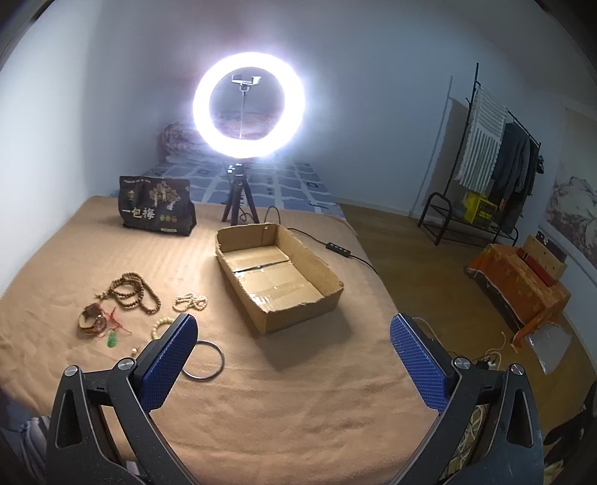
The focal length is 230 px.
The depth offset of the point at [258, 294] relative to the point at [433, 386] is 367 millimeters.
Looking at the point at [434, 167] and the point at [241, 279], the camera sits closer to the point at [241, 279].
The point at [231, 297] appears at a camera distance of 416 millimeters.
The point at [434, 167] lies at a distance from the point at [231, 297] of about 2219 millimeters.
The depth of the point at [338, 145] is 1706 millimeters.
